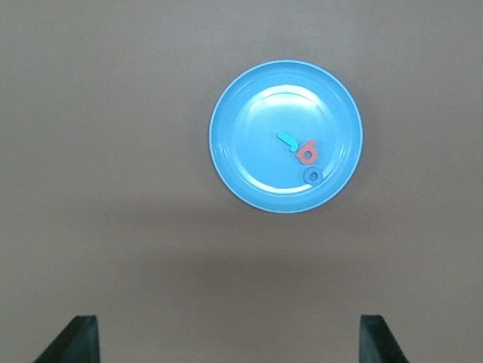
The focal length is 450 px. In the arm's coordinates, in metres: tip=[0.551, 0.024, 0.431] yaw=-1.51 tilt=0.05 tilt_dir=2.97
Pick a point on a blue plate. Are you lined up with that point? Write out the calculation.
Blue plate: at (286, 124)
Where the gripper would land: (254, 161)
Gap right in the picture: about 0.043 m
Gap up in the picture: about 0.048 m
Picture right, in the arm's axes = (cos(yaw), sin(yaw)) = (cos(-1.51), sin(-1.51)) = (0.061, -0.998)
Picture up, in the arm's axes = (-sin(yaw), cos(yaw)) = (0.998, 0.061)
Move = gap right * picture right + gap up * picture up = 0.043 * (0.061, -0.998) + 0.048 * (0.998, 0.061) = (0.051, -0.040) m
Goal = tip + move = (0.551, 0.024) + (0.051, -0.040) = (0.602, -0.016) m
Length of the move = sqrt(0.051^2 + (-0.040)^2) = 0.065 m
Lined up (within 0.02 m)? 0.065 >= 0.02, so no
